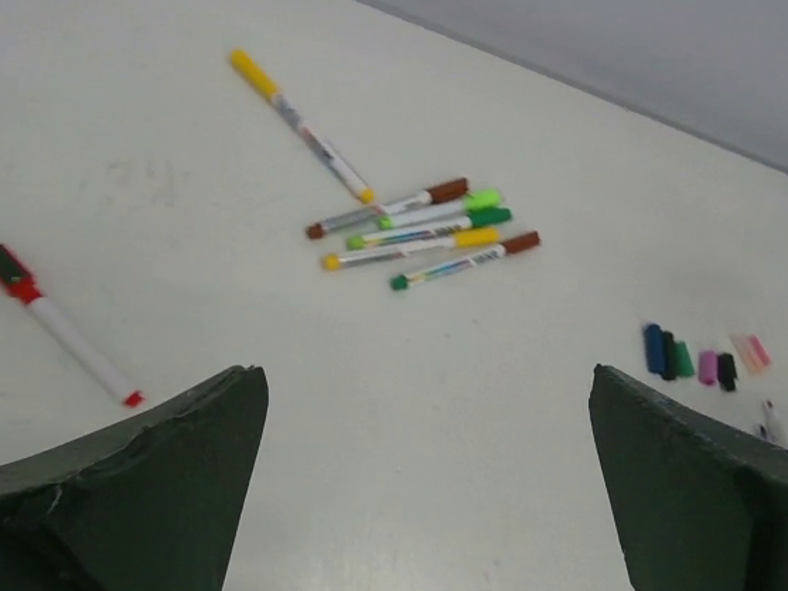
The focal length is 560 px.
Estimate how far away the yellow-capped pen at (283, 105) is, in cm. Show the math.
Physical size ≈ 14.7 cm
Endpoints: (232, 51), (372, 201)
Size in the image = √((372 - 232)² + (201 - 51)²) = 205 px
Distance from the camera = focal length · physical size / size in the image = 560 · 14.7 / 205 = 40.2 cm
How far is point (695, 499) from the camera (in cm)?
8.9
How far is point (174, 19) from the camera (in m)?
0.389
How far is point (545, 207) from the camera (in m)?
0.478
